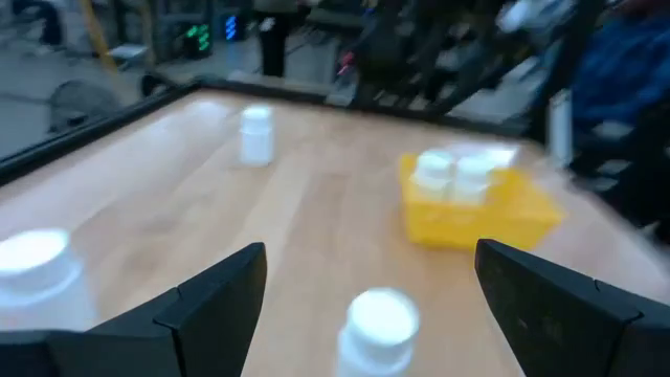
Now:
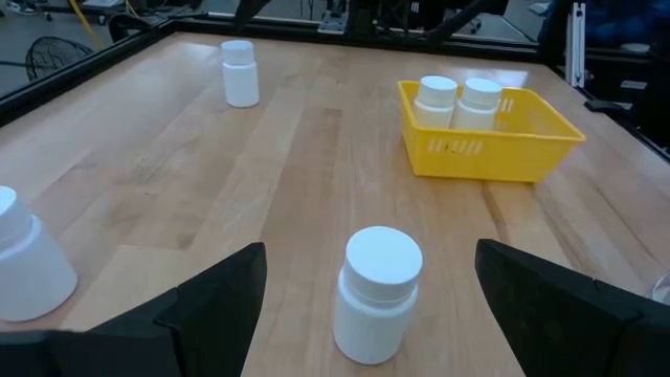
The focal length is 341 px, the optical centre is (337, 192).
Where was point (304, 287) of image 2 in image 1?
[305, 343]
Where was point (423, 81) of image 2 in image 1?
[421, 158]
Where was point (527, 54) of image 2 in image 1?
[517, 132]
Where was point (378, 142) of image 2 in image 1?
[378, 208]
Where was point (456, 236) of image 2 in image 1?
[448, 302]
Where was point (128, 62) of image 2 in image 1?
[153, 117]
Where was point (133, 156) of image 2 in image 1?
[153, 207]
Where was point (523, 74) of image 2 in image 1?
[514, 150]
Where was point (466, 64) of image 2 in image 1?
[461, 138]
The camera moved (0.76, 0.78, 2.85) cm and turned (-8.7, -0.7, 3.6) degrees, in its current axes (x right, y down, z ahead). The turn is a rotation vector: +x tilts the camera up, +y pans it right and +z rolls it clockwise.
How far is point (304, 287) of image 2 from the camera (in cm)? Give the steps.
Same point in image 1: (305, 343)
Lens distortion: small
Corrected for the turn = (305, 343) rotated by (8.7, 0.7, -3.6) degrees = (318, 286)
Disparity in x = 318 − 304 = 14 px
Pixels from centre = 318 − 337 = -19 px
Depth = (focal length × move right − pixels from centre × move ahead) ÷ disparity = (341 × 0.76 − (-19) × 2.85) ÷ 14 = (259.16 − (-54.15)) ÷ 14 = 313.31 ÷ 14 = 22.4 cm
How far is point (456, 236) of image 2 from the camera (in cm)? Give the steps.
Same point in image 1: (448, 302)
Lens distortion: small
Corrected for the turn = (448, 302) rotated by (8.7, 0.7, -3.6) degrees = (454, 240)
Disparity in y = 240 − 236 = 4 px, too small to triangulate
Depth by eye ≈ 26.2 cm
